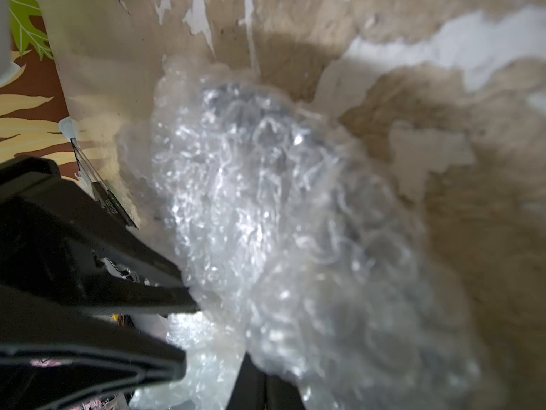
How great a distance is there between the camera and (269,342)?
0.216 ft

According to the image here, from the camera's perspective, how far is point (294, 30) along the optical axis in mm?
65

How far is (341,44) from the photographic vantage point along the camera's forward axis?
0.058m

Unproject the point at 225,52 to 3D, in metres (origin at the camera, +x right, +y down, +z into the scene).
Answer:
(-0.017, -0.051, 0.086)

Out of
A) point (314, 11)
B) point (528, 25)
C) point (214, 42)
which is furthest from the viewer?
point (214, 42)

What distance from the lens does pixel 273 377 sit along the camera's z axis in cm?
7.0

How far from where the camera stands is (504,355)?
5.3 cm

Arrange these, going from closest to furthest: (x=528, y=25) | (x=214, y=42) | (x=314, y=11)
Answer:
1. (x=528, y=25)
2. (x=314, y=11)
3. (x=214, y=42)

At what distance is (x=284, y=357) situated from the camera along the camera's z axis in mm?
64

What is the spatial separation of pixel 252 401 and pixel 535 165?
7.5cm

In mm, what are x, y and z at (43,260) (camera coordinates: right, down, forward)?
(-99, 22, 100)

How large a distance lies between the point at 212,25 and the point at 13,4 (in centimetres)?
57.4

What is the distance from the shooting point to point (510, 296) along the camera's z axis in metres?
0.049

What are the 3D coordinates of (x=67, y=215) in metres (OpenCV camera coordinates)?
(-0.081, 0.004, 0.091)

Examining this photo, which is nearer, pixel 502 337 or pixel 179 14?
pixel 502 337

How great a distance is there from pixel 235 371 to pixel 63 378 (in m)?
0.070

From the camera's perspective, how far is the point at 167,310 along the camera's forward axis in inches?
4.29

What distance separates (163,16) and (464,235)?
13.8 centimetres

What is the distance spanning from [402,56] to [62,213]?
120 millimetres

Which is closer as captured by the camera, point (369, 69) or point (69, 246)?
point (369, 69)

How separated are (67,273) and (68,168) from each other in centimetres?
56.9

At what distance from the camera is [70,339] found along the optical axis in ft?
0.226

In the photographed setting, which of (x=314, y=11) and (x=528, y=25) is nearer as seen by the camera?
(x=528, y=25)
